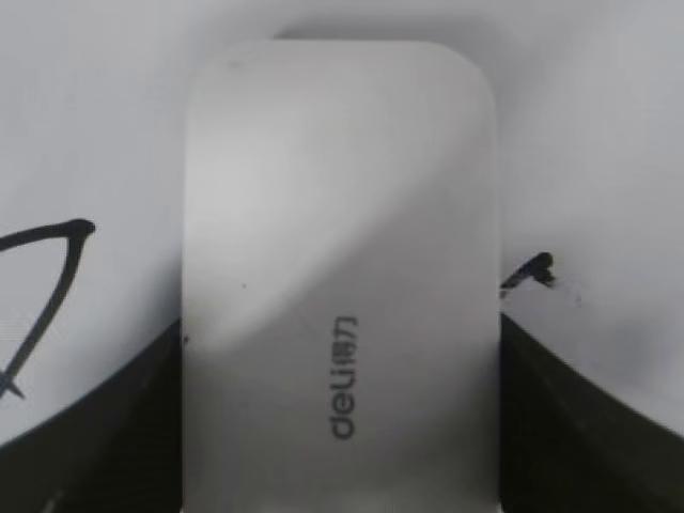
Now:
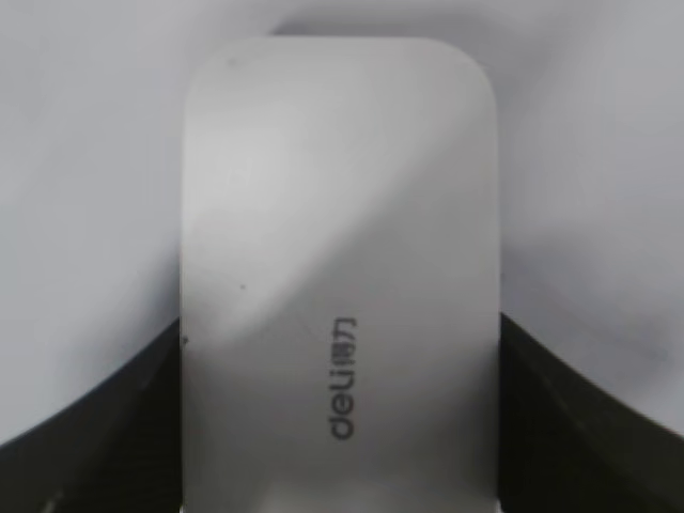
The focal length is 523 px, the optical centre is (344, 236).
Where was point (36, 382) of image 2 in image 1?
hidden
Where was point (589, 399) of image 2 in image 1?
on the gripper
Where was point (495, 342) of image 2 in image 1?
on the gripper
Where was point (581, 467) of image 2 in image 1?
on the gripper
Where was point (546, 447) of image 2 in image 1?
on the gripper
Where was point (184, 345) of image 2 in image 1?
on the gripper
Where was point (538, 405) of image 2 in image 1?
on the gripper
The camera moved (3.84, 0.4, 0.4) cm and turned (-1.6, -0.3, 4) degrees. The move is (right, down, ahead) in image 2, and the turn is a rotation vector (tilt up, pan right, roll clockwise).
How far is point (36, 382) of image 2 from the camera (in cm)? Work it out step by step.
Match in image 1: hidden, so can't triangulate
Depth by eye ≈ 13.8 cm
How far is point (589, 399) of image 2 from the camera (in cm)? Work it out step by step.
Match in image 1: it moves with the camera, so can't triangulate
Depth by eye ≈ 8.3 cm
